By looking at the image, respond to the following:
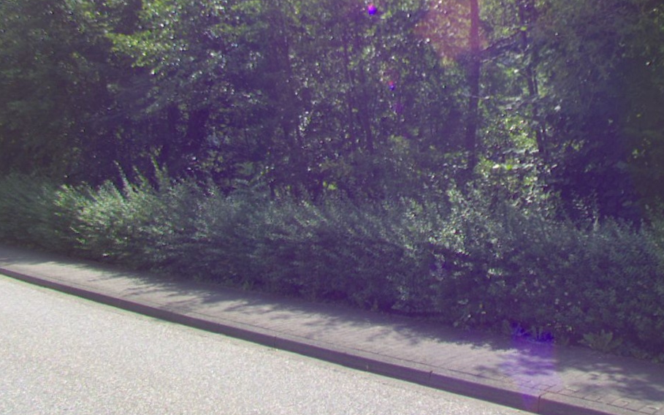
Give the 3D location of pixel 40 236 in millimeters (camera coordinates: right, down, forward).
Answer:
(-5773, 536, 15333)

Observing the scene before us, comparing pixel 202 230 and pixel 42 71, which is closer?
pixel 202 230

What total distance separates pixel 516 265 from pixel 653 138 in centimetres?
222

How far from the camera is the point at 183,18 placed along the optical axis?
48.2 feet

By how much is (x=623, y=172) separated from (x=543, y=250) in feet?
6.54

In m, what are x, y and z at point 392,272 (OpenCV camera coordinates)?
(0.68, 0.69, 8.02)

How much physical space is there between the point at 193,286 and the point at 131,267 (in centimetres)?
201

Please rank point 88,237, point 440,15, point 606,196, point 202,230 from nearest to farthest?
point 606,196 → point 440,15 → point 202,230 → point 88,237

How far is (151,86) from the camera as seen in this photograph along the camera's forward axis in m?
17.3

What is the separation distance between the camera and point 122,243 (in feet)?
43.2

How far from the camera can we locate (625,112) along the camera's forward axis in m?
8.28

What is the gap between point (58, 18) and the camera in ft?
69.6

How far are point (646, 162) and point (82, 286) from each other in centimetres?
844

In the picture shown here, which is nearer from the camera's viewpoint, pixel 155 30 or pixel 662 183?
pixel 662 183

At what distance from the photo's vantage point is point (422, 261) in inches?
296

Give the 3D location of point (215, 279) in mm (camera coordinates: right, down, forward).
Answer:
(-1748, 1052, 11433)

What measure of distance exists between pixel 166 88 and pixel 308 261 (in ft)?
27.3

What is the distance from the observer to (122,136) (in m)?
20.8

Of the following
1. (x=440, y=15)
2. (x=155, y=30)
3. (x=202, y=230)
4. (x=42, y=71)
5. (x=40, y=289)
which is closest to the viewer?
(x=440, y=15)

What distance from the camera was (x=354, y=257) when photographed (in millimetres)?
8565

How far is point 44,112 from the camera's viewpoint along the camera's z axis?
1927 centimetres

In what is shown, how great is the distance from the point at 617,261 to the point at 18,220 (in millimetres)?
14172

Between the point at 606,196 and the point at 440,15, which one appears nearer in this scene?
the point at 606,196
